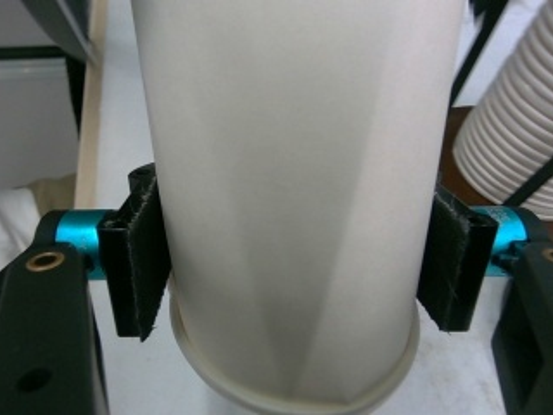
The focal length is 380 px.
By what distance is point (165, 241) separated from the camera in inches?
3.60

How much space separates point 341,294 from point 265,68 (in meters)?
0.045

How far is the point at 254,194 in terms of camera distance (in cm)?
6.5

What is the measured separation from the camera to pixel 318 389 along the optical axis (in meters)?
0.084

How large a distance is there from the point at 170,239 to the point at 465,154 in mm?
185

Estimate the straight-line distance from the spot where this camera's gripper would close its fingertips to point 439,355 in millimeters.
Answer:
108

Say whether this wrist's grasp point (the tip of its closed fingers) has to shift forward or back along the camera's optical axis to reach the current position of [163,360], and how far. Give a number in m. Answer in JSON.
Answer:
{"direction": "forward", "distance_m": 0.044}

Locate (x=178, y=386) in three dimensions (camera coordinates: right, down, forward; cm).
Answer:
(-4.0, 7.3, 15.1)

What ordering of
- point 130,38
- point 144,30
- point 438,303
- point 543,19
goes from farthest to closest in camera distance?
point 130,38
point 543,19
point 438,303
point 144,30

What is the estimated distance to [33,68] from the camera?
45.02 inches

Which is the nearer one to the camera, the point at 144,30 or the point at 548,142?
the point at 144,30

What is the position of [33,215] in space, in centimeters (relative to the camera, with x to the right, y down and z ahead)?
(-19.1, 0.6, 28.1)

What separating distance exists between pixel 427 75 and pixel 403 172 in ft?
0.054

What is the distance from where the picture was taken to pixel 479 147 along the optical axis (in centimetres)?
20.2

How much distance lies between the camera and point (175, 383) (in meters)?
0.152

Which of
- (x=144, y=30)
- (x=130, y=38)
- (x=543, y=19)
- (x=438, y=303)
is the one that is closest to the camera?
(x=144, y=30)

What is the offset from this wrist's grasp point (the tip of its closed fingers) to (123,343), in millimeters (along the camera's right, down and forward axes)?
(-67, 53, 46)

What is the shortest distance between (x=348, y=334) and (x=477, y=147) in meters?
0.163

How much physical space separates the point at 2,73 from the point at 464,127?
1.372 m

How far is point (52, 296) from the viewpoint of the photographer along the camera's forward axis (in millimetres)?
59

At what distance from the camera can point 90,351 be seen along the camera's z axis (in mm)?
51

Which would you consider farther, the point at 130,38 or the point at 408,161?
the point at 130,38

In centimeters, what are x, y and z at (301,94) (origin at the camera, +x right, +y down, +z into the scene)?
(0.4, -1.7, 5.8)

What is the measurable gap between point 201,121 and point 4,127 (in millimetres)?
1214

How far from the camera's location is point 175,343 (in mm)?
161

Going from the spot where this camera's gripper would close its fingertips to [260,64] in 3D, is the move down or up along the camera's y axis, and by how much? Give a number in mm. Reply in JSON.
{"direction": "up", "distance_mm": 28}

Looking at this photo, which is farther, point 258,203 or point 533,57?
point 533,57
